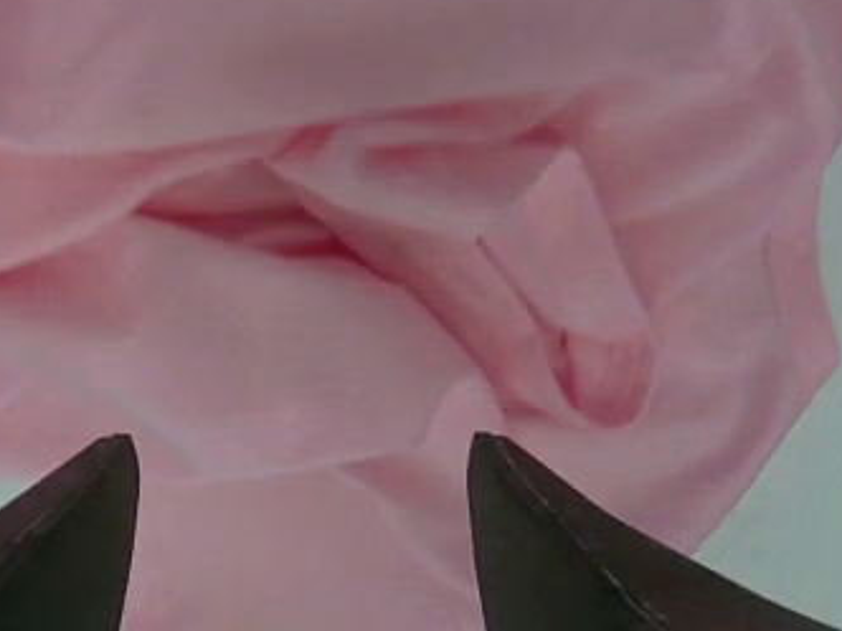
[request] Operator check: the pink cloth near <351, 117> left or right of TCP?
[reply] Right
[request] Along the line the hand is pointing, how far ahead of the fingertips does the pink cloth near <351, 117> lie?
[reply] ~14.0 cm
